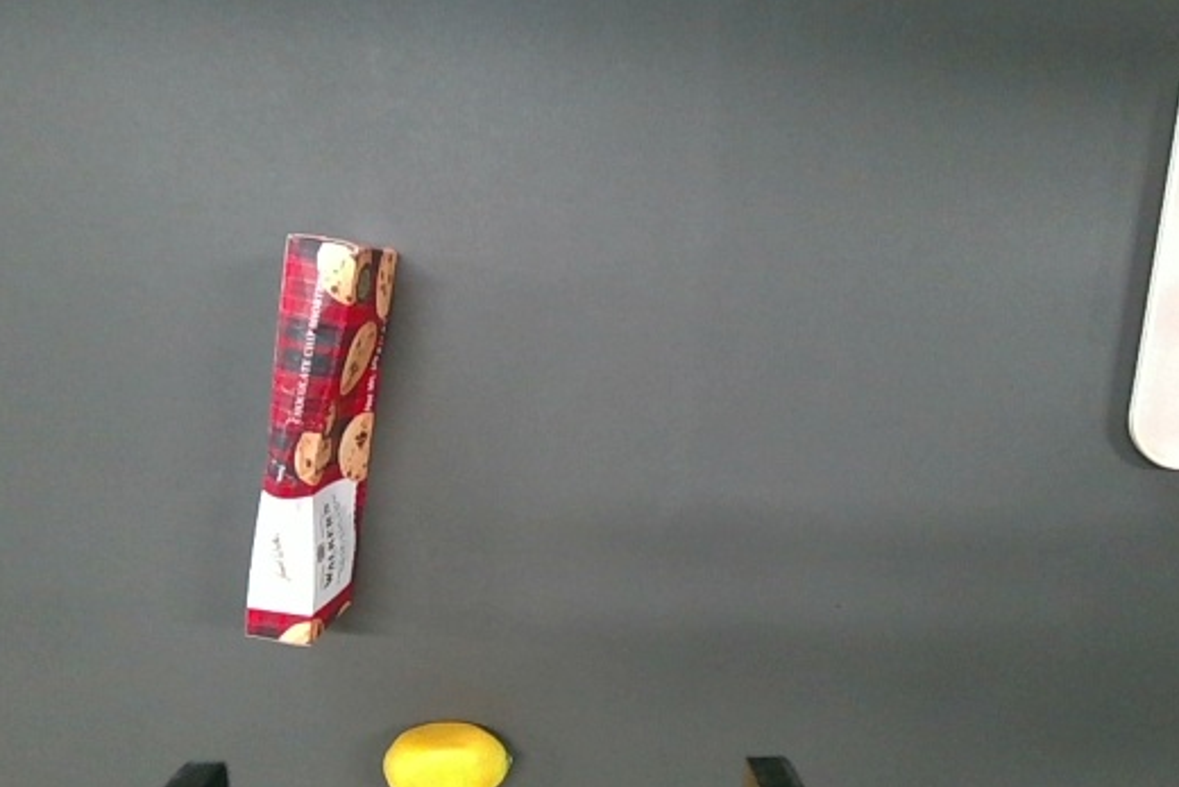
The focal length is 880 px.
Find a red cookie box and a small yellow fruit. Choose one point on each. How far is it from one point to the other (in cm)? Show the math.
Red cookie box: pixel (318, 438), depth ~ 48.6 cm
Small yellow fruit: pixel (443, 765), depth ~ 56.1 cm
Gap in the image plane ~ 21.4 cm
Depth gap = 56.1 - 48.6 = 7.5 cm
Distance = sqrt(gap in the image plane**2 + depth gap**2) = sqrt(21.4**2 + 7.5**2) = 22.7 cm
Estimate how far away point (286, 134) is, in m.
0.519
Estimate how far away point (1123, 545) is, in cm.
57.5
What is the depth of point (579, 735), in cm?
60.0
